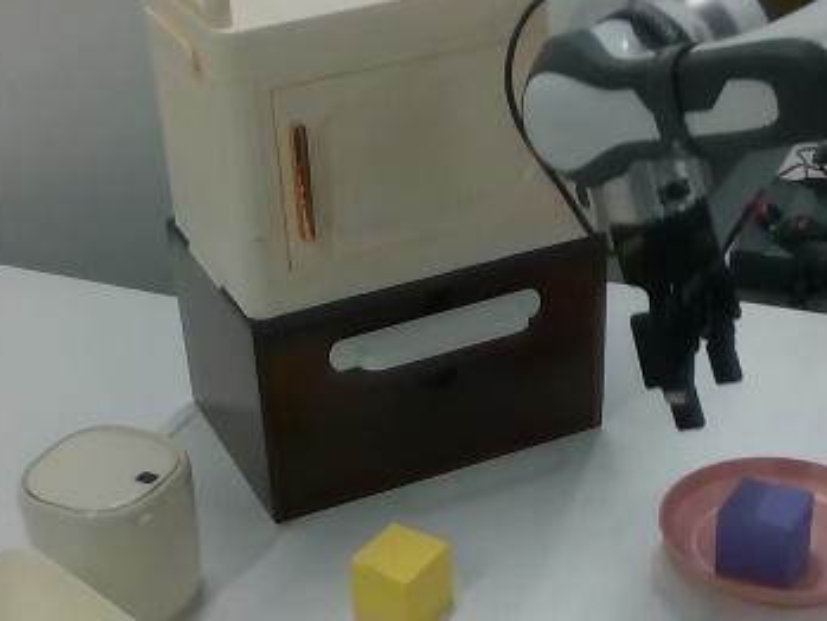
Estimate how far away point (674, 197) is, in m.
1.060
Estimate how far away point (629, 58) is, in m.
0.903
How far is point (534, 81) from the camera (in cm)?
95.1
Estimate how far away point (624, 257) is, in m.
1.103
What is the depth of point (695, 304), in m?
1.100
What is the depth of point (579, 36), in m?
0.943
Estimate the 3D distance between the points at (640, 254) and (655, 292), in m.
0.031
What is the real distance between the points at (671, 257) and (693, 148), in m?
0.215
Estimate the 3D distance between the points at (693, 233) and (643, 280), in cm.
5.1
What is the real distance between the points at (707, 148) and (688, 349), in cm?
25.8
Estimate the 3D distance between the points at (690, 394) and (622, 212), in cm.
14.9
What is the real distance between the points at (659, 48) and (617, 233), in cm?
19.0
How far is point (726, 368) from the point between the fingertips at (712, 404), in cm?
4.5
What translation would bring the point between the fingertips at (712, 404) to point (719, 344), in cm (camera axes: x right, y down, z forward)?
1.2, -4.8, 2.3
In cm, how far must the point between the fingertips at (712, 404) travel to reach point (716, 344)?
5.5
